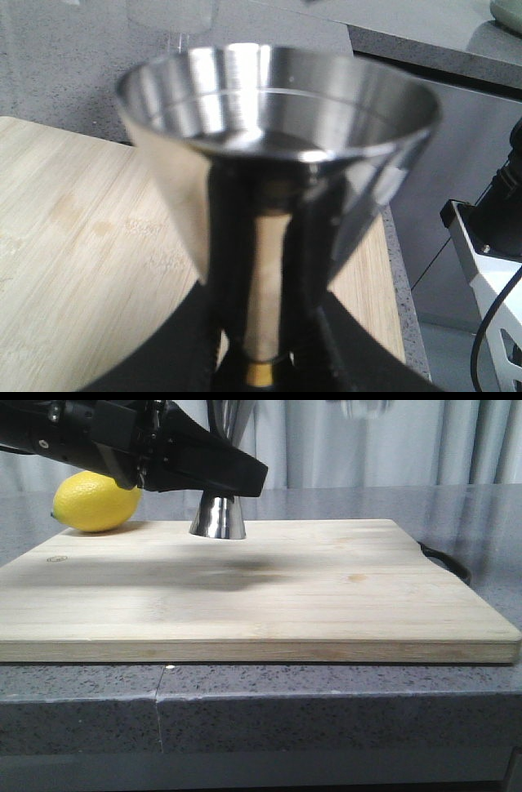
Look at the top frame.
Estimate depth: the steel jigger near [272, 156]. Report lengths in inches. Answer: 2.1 in
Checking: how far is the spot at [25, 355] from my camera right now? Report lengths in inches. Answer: 6.6 in
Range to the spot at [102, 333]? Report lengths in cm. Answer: 18.2 cm
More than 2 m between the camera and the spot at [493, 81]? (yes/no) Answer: No
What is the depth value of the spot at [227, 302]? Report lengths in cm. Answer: 7.2 cm
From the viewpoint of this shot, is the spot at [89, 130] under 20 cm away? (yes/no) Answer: No
